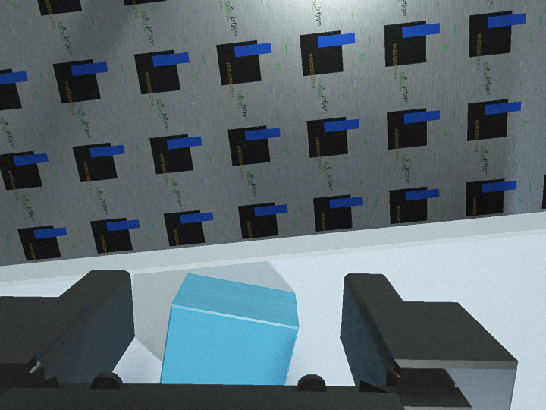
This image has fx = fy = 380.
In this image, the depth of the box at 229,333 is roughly 0.171 metres.
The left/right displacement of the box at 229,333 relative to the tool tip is 0.009 metres left.
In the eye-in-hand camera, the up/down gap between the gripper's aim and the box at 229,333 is 0.038 metres down.
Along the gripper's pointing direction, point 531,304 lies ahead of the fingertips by 0.081 metres.
